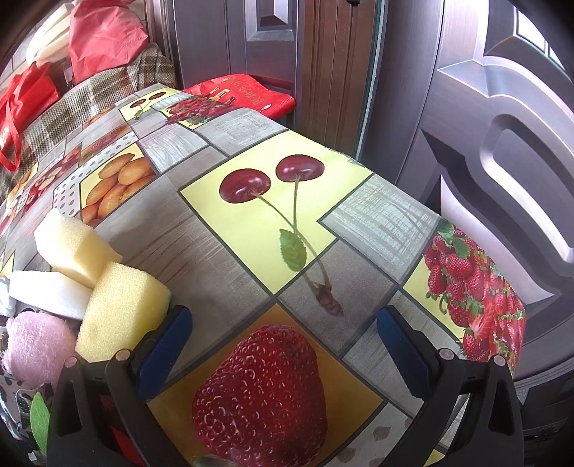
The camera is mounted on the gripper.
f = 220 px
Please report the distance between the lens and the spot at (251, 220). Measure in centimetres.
around 14.6 cm
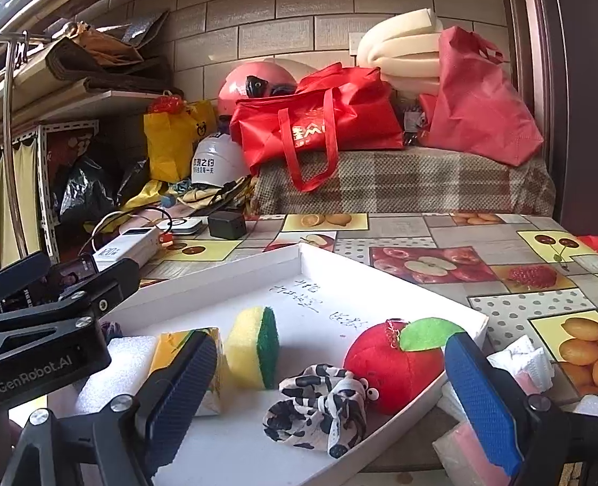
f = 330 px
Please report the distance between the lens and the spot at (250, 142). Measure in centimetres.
around 76.4 cm
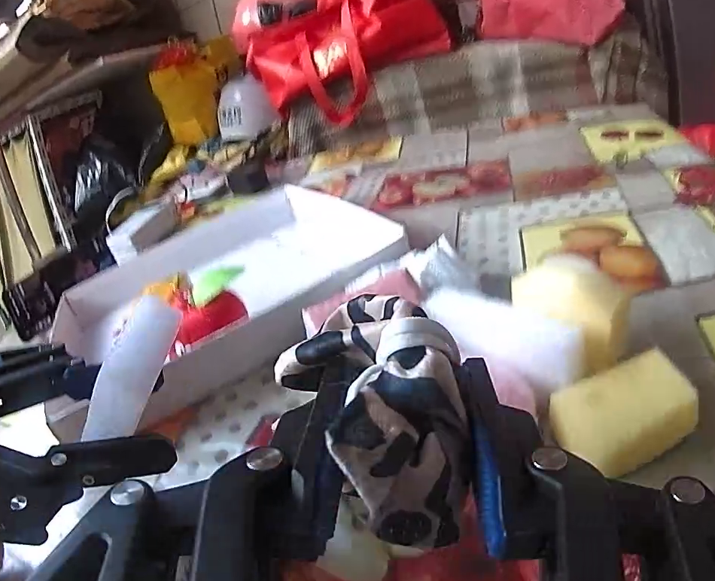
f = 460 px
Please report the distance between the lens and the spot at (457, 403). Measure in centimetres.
around 9.3 cm
